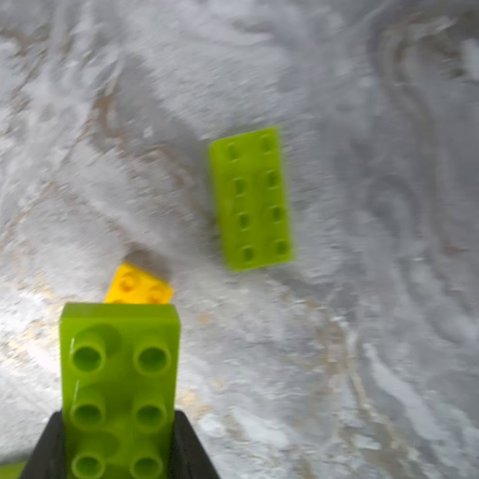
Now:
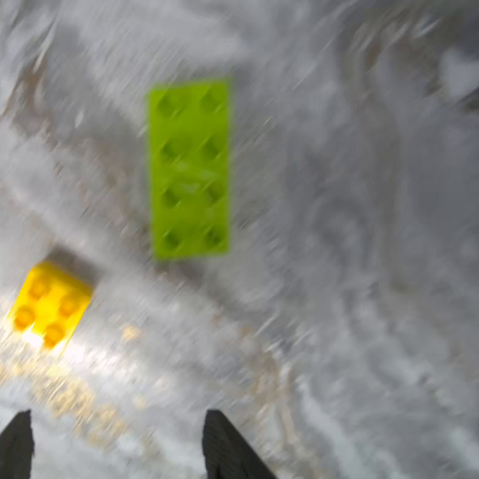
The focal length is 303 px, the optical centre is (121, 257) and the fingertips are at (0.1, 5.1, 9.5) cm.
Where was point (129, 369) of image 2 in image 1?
[206, 352]
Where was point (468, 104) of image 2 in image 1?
out of view
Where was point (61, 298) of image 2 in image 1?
[148, 289]
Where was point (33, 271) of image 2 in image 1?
[120, 270]
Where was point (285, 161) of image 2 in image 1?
[333, 150]
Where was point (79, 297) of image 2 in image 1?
[162, 289]
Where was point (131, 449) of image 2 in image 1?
[213, 429]
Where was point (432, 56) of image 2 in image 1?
[453, 47]
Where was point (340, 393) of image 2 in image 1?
[406, 356]
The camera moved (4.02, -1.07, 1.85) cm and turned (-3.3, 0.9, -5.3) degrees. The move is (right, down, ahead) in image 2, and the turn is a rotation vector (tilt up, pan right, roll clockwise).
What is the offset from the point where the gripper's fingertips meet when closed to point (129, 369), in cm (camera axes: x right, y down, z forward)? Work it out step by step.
Match in image 1: (206, 352)
Lens distortion: small
With the camera's turn undone = (206, 352) rotated by (3.3, -0.9, 5.3) degrees = (191, 340)
Disparity in x = 191 − 129 = 62 px
Pixels from centre = 191 − 121 = 70 px
Depth = (focal length × move right − pixels from centre × move ahead) / disparity = (303 × 4.02 − 70 × 1.85) / 62 = (1218.06 − 129.5) / 62 = 1088.56 / 62 = 17.6 cm
Right of the camera ≈ 0.5 cm
Down from the camera ≈ 6.0 cm
Offset = (right, down, depth) − fingertips = (0.5, 6.0, 17.6) − (0.1, 5.1, 9.5) = (0.4, 0.9, 8.1) cm
Is that point where the fingertips would close? no
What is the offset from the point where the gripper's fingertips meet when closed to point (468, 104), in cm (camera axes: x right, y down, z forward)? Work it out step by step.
Match in image 1: out of view, so can't triangulate
Estimated depth ≈ 14.1 cm
Right of the camera ≈ 16.3 cm
Down from the camera ≈ -6.7 cm
Offset = (right, down, depth) − fingertips = (16.3, -6.7, 14.1) − (0.1, 5.1, 9.5) = (16.2, -11.8, 4.6) cm
Is that point where the fingertips would close? no
